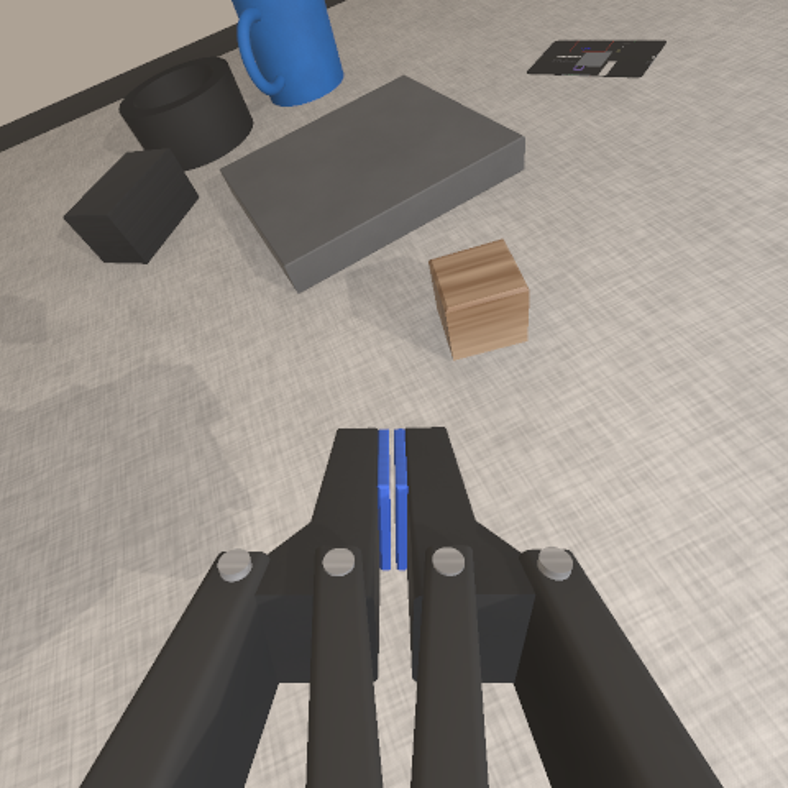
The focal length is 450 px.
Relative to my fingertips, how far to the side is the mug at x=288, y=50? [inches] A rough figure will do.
The off-center distance of the mug at x=288, y=50 from the gripper centerline is 3 inches left.

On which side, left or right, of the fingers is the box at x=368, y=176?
The side of the gripper that the box at x=368, y=176 is on is the left.

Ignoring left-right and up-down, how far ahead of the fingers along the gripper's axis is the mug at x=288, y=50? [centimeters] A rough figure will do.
The forward distance from the fingertips along the tool axis to the mug at x=288, y=50 is 41 centimeters.

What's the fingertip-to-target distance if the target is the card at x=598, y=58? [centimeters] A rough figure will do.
Straight-line range from the fingertips to the card at x=598, y=58: 40 centimeters.

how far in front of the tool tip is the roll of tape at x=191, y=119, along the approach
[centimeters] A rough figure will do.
Depth-wise, along the approach, the roll of tape at x=191, y=119 lies in front of the fingers by 36 centimeters.

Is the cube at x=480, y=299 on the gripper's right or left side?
With respect to the fingers, the cube at x=480, y=299 is located on the right.

